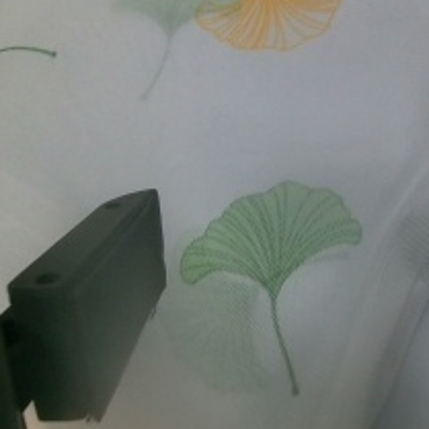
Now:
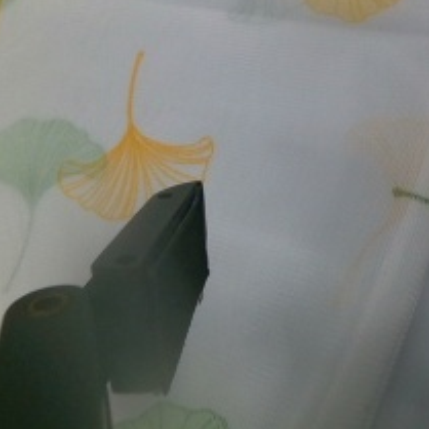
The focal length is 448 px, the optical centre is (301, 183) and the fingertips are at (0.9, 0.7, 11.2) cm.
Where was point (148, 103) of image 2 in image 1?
out of view
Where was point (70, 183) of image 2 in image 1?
[207, 19]
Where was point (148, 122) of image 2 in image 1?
out of view
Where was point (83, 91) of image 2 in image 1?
out of view
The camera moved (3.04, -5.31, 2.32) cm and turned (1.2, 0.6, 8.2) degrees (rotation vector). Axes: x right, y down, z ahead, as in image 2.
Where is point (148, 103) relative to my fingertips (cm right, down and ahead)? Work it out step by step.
Match in image 1: out of view, so can't triangulate
Estimated depth ≈ 15.0 cm
Right of the camera = (x − centre x) × depth / focal length = (148 − 301) × 15.0 / 448 = -5.1 cm
Down from the camera = (y − centre y) × depth / focal length = (103 − 183) × 15.0 / 448 = -2.7 cm
From the fingertips = (right, down, depth) − fingertips = (-5.1, -2.7, 15.0) − (0.9, 0.7, 11.2) = (-6.0, -3.4, 3.8) cm
Is that point where the fingertips would close? no
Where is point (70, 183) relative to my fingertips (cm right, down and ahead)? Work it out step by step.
Match in image 1: (207, 19)
Lens distortion: small
Without the rotation = (207, 19) rotated by (-1.2, -0.6, -8.2) degrees = (181, 44)
Parallax in y = 44 − 183 = -139 px
Pixels from centre = 44 − 183 = -139 px
Depth = (focal length × move down − pixels from centre × move ahead) / parallax = (448 × (-5.31) − (-139) × 2.32) / (-139) = (-2378.88 − (-322.48)) / (-139) = -2056.4 / (-139) = 14.8 cm
Right of the camera = (x − centre x) × depth / focal length = (70 − 301) × 14.8 / 448 = -7.6 cm
Down from the camera = (y − centre y) × depth / focal length = (183 − 183) × 14.8 / 448 = 0.0 cm
From the fingertips = (right, down, depth) − fingertips = (-7.6, 0.0, 14.8) − (0.9, 0.7, 11.2) = (-8.5, -0.7, 3.6) cm
Is that point where the fingertips would close? no
